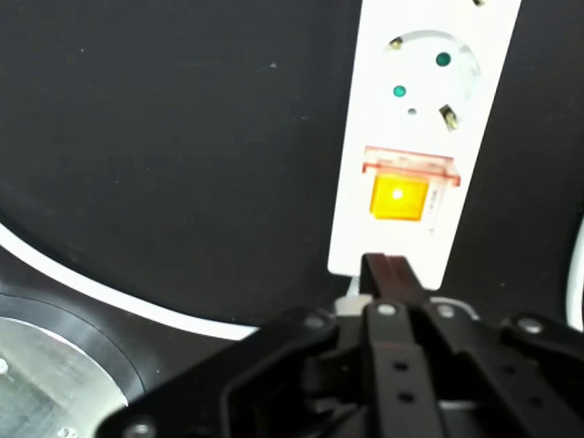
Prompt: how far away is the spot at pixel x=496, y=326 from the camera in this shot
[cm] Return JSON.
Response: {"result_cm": 27.0}

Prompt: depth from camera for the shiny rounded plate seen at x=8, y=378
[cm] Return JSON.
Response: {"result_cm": 34.4}

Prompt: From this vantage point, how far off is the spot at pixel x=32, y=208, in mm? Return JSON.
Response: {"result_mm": 292}

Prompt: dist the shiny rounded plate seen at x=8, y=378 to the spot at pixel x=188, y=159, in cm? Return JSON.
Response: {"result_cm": 21.2}

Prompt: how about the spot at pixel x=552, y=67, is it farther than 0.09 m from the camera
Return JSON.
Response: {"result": true}

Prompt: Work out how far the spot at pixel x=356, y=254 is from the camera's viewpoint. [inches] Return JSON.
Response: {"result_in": 8.6}

